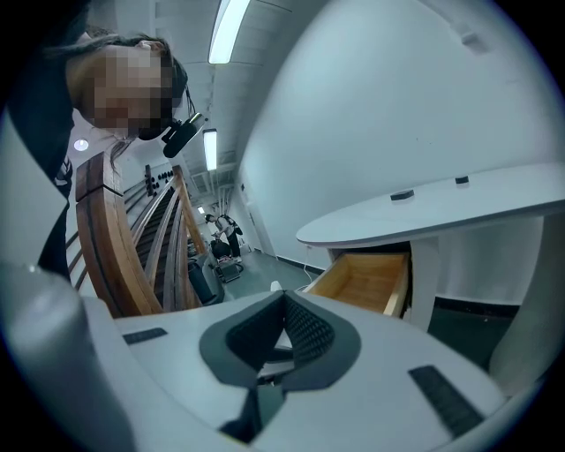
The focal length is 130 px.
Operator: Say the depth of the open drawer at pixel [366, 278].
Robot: That's 0.42 meters.
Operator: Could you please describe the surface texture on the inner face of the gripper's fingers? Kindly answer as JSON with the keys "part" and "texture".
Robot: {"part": "inner face of the gripper's fingers", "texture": "fine grid of small raised bumps"}
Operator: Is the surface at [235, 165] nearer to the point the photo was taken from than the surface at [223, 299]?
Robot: nope
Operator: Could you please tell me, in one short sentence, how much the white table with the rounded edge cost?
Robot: I'm sorry, but the photo can't tell me what the table cost.
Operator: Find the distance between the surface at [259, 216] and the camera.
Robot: Roughly 2.79 meters.
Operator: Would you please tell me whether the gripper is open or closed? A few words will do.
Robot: The gripper is open.
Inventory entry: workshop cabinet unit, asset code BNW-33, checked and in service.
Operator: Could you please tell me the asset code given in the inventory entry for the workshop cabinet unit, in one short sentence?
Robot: The asset code is BNW-33.
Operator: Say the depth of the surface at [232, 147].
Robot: It's 2.66 meters away.
